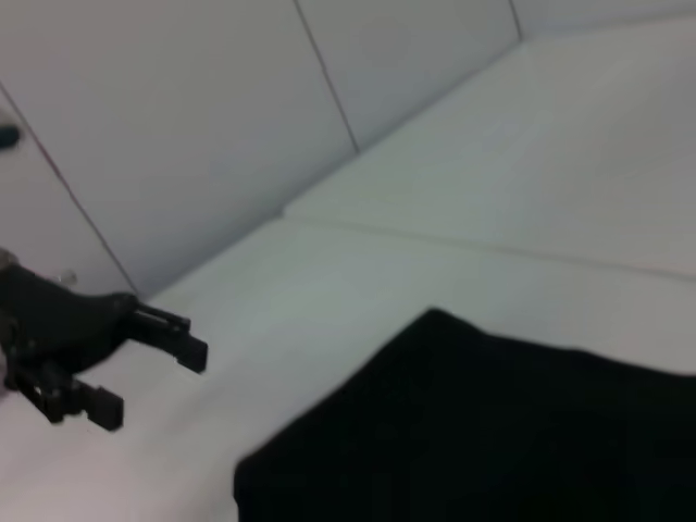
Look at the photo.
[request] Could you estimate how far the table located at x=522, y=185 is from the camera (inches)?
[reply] 27.7 inches, roughly.
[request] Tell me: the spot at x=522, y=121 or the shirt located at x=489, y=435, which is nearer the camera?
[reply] The shirt located at x=489, y=435 is closer.
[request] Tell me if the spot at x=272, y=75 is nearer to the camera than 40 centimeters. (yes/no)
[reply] No
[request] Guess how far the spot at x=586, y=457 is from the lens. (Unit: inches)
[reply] Close to 14.6 inches.
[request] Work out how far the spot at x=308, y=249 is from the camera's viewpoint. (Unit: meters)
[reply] The spot at x=308, y=249 sits about 0.779 meters away.
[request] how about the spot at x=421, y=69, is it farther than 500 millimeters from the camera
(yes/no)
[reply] Yes
